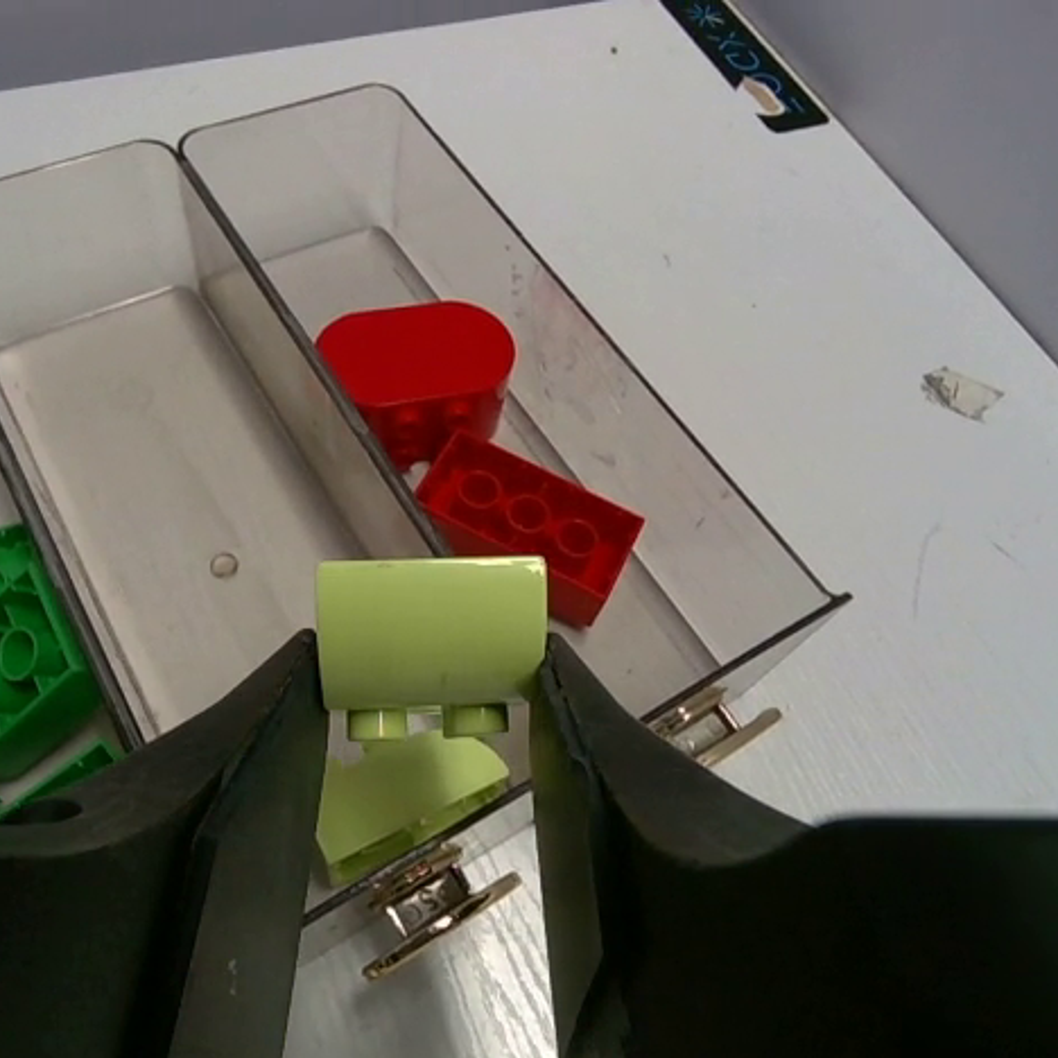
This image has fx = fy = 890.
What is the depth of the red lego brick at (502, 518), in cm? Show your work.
Real span ≈ 6.4 cm
Edge pixels: (424, 479), (618, 576)
Span in the image = √((618 - 424)² + (576 - 479)²) = 217 px
Distance from the camera = focal length · real span / span in the image = 890 · 6.4 / 217 = 26.2 cm
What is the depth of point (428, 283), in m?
0.334
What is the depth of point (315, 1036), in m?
0.212
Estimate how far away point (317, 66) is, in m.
0.393
